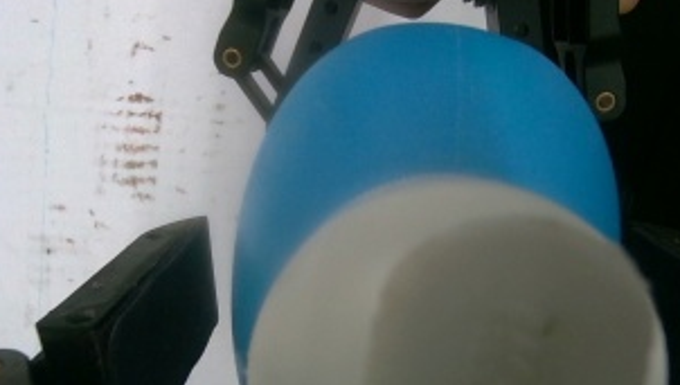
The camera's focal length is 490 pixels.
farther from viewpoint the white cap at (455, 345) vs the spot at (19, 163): the spot at (19, 163)
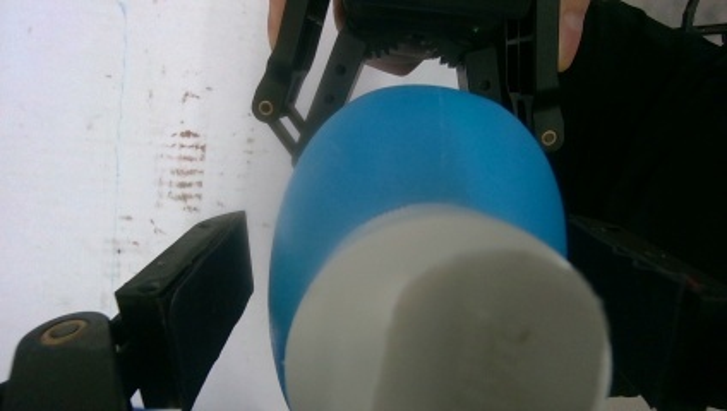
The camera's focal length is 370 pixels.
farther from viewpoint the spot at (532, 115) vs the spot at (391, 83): the spot at (391, 83)
